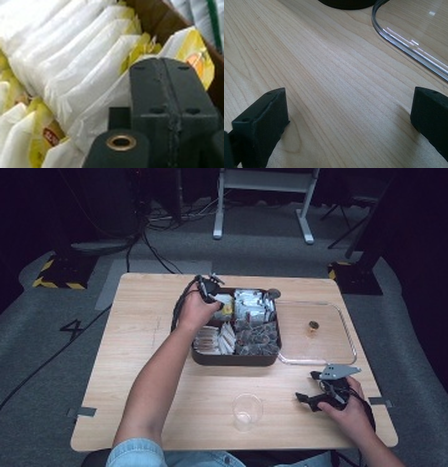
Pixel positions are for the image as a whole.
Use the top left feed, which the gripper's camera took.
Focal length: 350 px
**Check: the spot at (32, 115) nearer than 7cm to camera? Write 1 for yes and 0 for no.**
0

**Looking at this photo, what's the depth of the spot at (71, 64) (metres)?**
0.149m.

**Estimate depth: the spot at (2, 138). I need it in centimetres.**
About 13.9cm from the camera.

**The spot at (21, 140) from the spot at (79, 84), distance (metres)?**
Just about 0.032m.

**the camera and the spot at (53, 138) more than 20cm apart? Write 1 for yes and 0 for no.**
0

